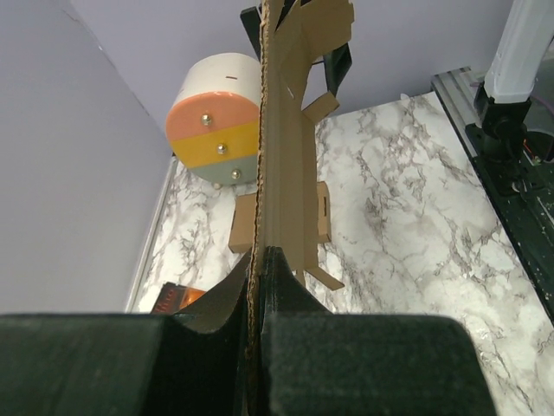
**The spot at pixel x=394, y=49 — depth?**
80.3 cm

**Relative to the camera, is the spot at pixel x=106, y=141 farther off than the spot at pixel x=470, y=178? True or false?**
true

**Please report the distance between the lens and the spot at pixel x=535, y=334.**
45.9 cm

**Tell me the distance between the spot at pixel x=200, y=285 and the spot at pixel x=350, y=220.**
32.6 cm

